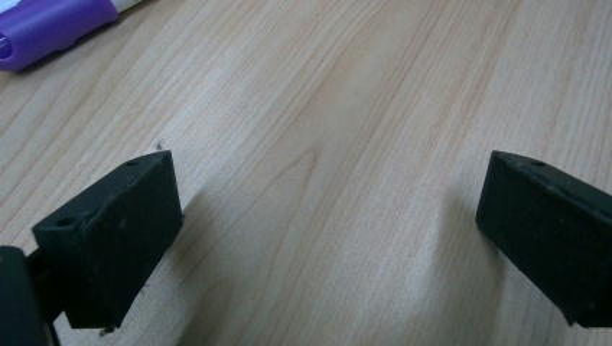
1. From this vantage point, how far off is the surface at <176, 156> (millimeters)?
104mm
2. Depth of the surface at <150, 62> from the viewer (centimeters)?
11.9cm
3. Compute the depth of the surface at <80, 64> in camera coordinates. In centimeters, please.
11.8cm
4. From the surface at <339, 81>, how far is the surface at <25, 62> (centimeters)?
11.2cm
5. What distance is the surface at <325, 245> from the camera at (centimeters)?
9.3cm
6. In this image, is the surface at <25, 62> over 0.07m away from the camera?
yes
